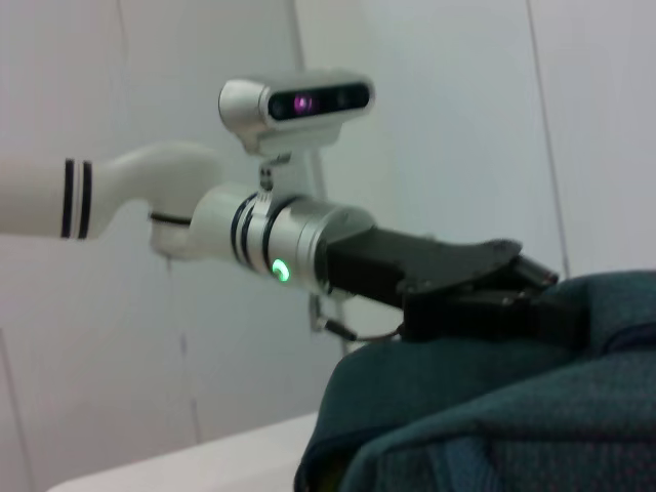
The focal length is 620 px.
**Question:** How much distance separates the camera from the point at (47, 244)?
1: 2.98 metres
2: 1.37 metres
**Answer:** 2: 1.37 metres

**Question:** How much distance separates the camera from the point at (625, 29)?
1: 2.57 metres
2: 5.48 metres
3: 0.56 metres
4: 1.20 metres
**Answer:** 3: 0.56 metres

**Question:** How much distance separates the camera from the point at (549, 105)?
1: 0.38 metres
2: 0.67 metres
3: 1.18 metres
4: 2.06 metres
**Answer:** 2: 0.67 metres

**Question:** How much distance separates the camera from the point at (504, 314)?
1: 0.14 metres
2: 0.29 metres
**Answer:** 2: 0.29 metres

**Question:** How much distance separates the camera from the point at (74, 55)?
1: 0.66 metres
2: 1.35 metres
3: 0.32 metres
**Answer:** 2: 1.35 metres

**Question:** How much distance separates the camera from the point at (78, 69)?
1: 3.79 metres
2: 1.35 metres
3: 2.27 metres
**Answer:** 2: 1.35 metres

